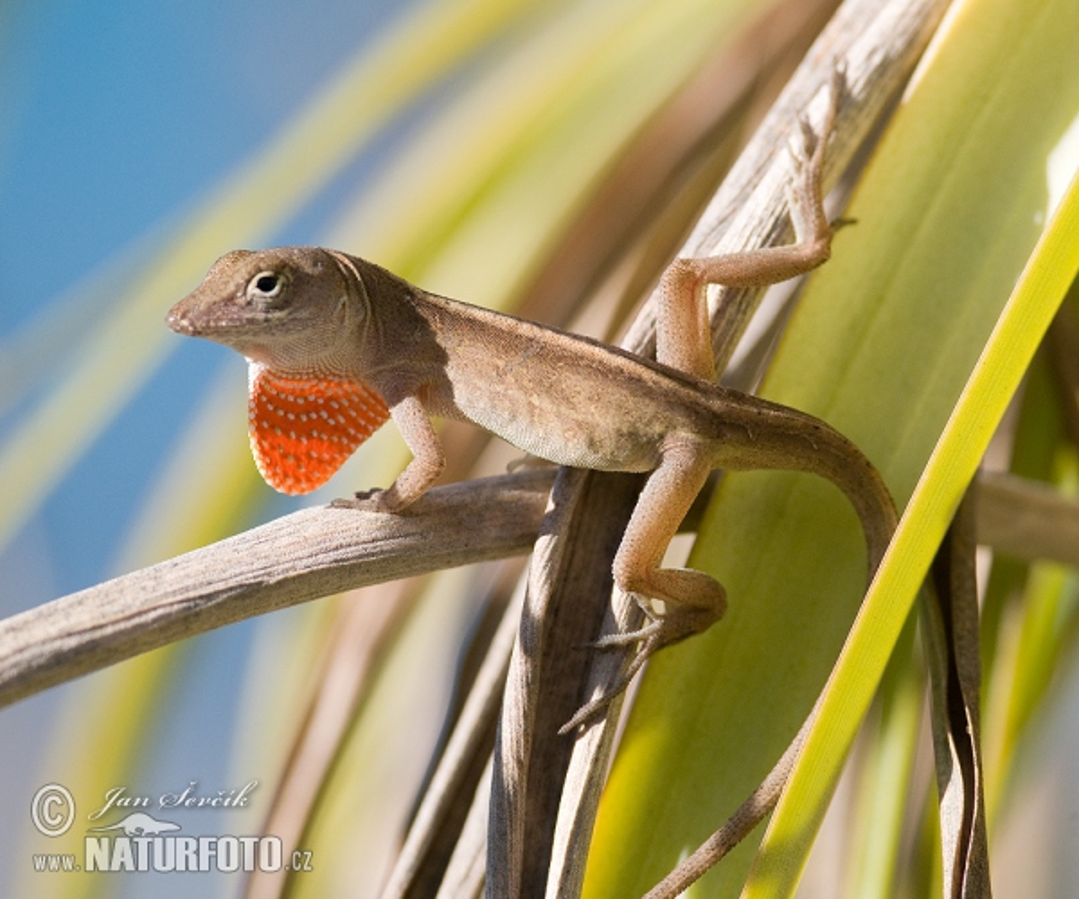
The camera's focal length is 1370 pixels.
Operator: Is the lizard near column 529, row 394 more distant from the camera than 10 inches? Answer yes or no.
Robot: No.
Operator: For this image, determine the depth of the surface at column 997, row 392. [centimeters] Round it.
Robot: The surface at column 997, row 392 sits about 11 centimeters away.
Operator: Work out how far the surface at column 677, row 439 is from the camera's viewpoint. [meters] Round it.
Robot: Around 0.15 meters.
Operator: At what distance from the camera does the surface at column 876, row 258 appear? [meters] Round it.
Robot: Roughly 0.14 meters.
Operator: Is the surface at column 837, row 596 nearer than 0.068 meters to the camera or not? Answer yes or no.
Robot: No.
